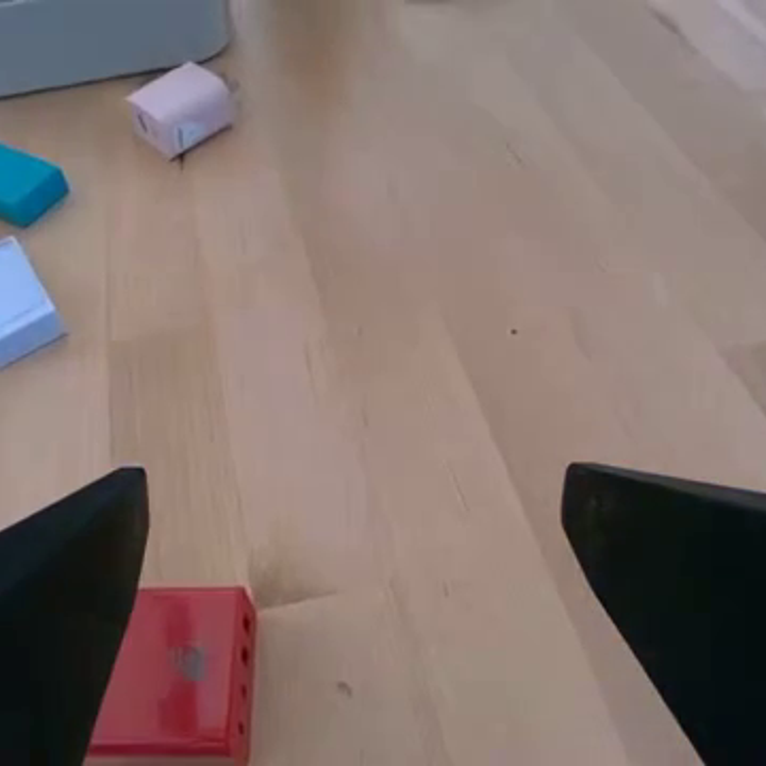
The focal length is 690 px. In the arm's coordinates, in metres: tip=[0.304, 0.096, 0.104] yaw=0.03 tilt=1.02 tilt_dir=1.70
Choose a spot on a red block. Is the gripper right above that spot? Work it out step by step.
Red block: at (175, 671)
Where the gripper would land: (397, 691)
Error right in the picture ≈ -0.060 m
Error up in the picture ≈ 0.000 m
Picture right, in the arm's axes = (cos(yaw), sin(yaw)) = (cos(0.03), sin(0.03)) = (1.000, 0.030)
Picture up, in the arm's axes = (-sin(yaw), cos(yaw)) = (-0.030, 1.000)
Move = error right · picture right + error up · picture up = -0.060 · (1.000, 0.030) + 0.000 · (-0.030, 1.000) = (-0.060, -0.002) m
New position = tip + move = (0.304, 0.096) + (-0.060, -0.002) = (0.244, 0.094) m
Distance to move = √((-0.060)² + (-0.002)²) = 0.060 m
Lined up (within 0.02 m)? 0.060 ≥ 0.02, so no
